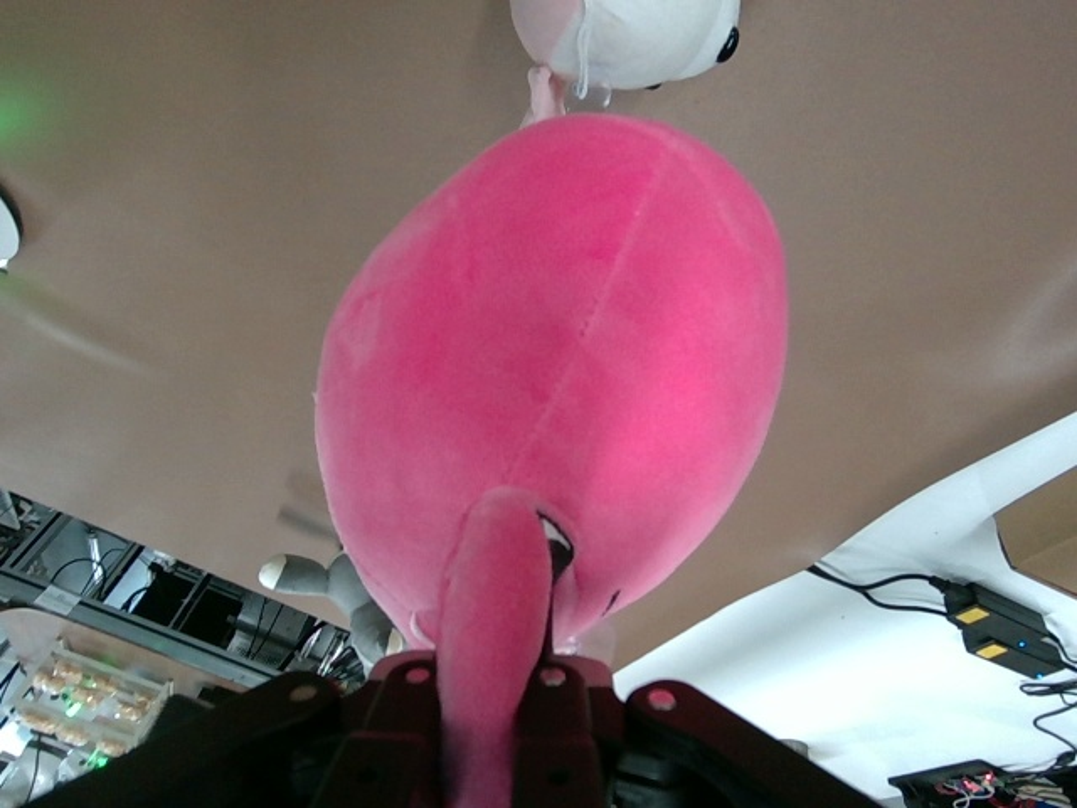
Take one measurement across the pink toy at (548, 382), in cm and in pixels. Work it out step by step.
Physical size ≈ 14.5 cm
Endpoints: (382, 607), (716, 157)
Size in pixels = √((716 − 382)² + (607 − 157)²) = 560 px
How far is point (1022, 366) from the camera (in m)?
0.524
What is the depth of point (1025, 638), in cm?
81.5
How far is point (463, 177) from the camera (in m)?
0.169
